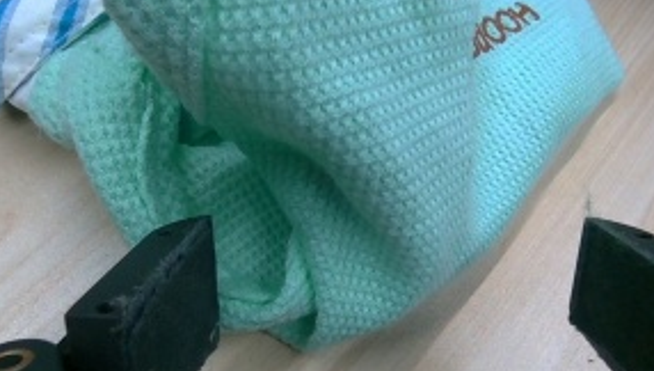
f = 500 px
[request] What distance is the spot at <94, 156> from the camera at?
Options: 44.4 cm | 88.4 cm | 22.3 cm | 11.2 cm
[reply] 11.2 cm
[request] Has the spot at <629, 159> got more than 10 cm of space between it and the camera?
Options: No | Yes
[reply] Yes
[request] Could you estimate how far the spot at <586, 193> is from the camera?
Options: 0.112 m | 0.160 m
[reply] 0.160 m
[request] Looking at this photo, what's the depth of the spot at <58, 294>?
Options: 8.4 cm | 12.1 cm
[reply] 12.1 cm
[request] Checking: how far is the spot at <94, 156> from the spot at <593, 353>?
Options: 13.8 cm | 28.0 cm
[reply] 13.8 cm
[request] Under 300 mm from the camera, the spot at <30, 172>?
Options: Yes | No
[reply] Yes
